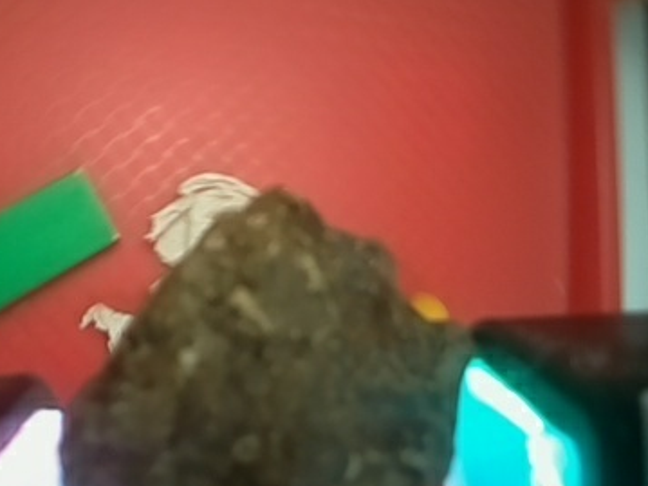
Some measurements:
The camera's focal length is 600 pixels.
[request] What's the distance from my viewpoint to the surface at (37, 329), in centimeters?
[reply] Roughly 20.2 cm from the viewpoint.
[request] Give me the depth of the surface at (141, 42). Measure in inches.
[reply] Maybe 8.5 in.
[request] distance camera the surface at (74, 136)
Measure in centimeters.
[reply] 20.7 cm from the camera.
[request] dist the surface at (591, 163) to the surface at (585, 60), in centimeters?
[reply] They're about 4.7 cm apart.
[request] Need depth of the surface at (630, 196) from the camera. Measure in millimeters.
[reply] The surface at (630, 196) sits about 290 mm away.
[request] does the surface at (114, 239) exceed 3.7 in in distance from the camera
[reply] Yes
